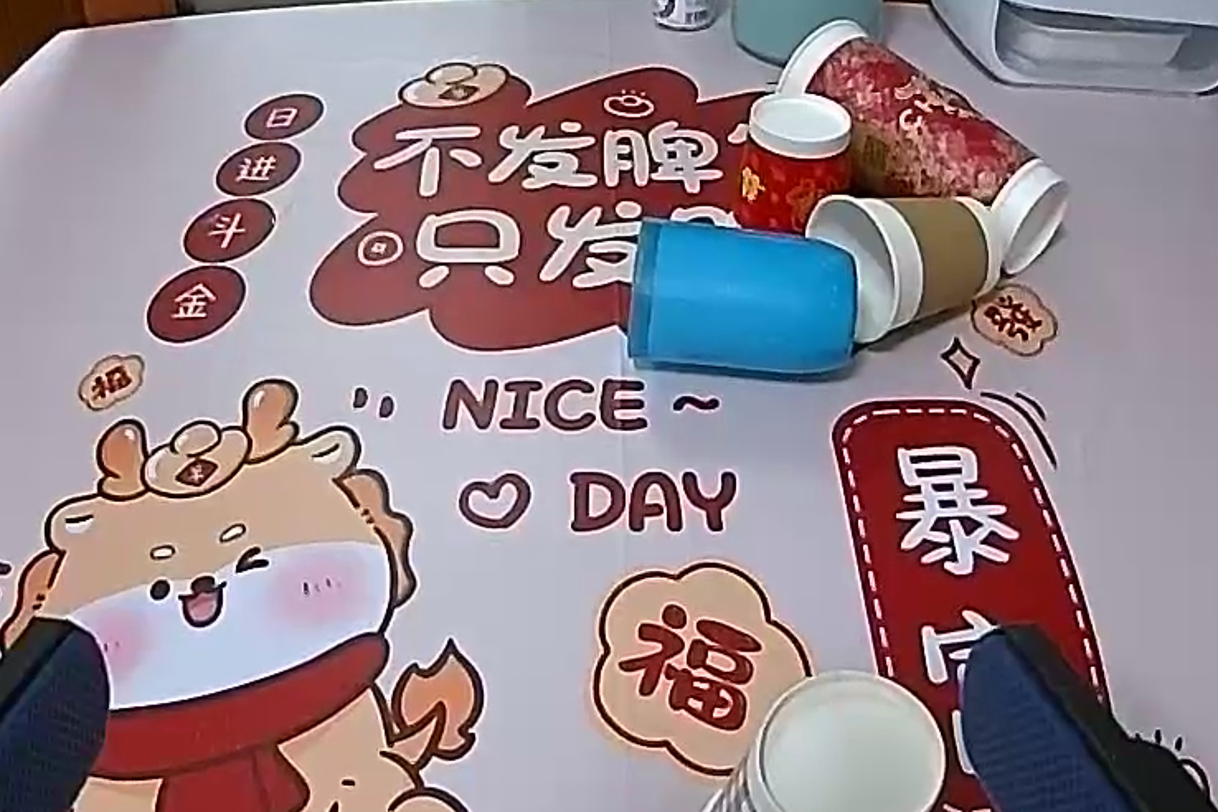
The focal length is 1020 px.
Prompt: Work out the camera-relative left/right, up/down and forward/back move that takes the shiny blue cup near <715, 301> to the spot where the long red patterned cup near <918, 136> is.
[a] left 0.131 m, then down 0.094 m, then forward 0.074 m
[b] right 0.131 m, then down 0.094 m, then forward 0.074 m
[c] right 0.131 m, then up 0.094 m, then forward 0.074 m
[d] left 0.131 m, then up 0.094 m, then forward 0.074 m
Response: c

Prompt: Which lateral direction should the small red cup near <797, 136> be displaced in so that it is horizontally centred in the frame, the camera remaining stationary?
[a] left
[b] right
Response: a

Prompt: Estimate the width of the shiny blue cup near <715, 301>: is it below 0.08 m?
[a] No
[b] Yes
Response: b

Prompt: Which vertical direction in the frame gets the small red cup near <797, 136> over to the shiny blue cup near <715, 301>?
[a] up
[b] down
Response: b

